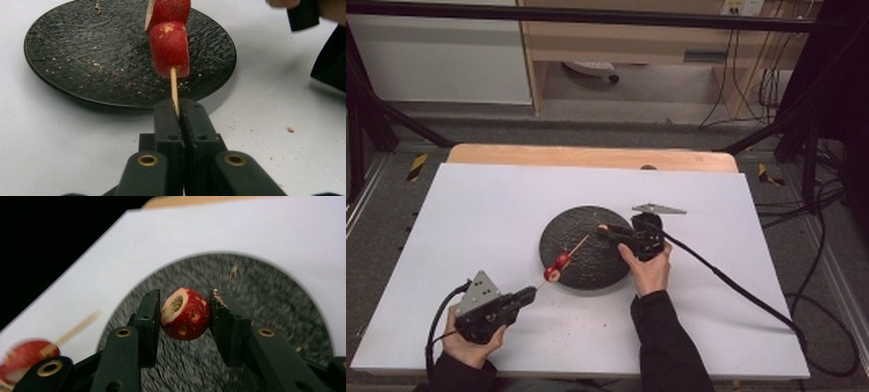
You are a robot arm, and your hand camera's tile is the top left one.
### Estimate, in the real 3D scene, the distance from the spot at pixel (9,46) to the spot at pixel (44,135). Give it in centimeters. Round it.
13 centimeters.

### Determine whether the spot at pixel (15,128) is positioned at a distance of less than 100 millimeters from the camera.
No.

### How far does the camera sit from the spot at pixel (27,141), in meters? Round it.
0.17 meters.

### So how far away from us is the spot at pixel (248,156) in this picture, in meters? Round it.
0.07 meters.

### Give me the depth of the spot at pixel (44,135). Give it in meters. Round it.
0.18 meters.

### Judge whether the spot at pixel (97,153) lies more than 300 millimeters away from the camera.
No.

